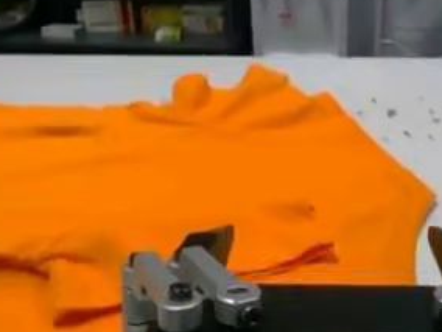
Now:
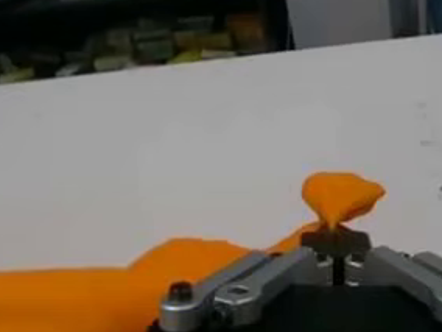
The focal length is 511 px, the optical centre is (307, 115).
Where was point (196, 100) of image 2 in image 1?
[170, 78]
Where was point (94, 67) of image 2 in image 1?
hidden
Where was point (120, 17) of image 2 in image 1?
hidden
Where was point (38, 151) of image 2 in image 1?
[33, 96]
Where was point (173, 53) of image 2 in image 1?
hidden
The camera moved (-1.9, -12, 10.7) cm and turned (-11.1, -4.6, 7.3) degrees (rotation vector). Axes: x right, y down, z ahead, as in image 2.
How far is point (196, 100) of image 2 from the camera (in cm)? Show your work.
Same point in image 1: (170, 78)
Lens distortion: small
Without the rotation = (170, 78) rotated by (11.1, 4.6, -7.3) degrees = (200, -7)
Shift in y = -7 − 100 = -107 px
Pixels from centre = -7 − 115 = -122 px
Depth = (focal length × move down − pixels from centre × move ahead) ÷ shift = (511 × (-12) − (-122) × 10.7) ÷ (-107) = (-6132 − (-1305.4)) ÷ (-107) = -4826.6 ÷ (-107) = 45.1 cm
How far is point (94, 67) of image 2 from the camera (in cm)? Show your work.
Same point in image 1: hidden, so can't triangulate
Depth ≈ 191.0 cm
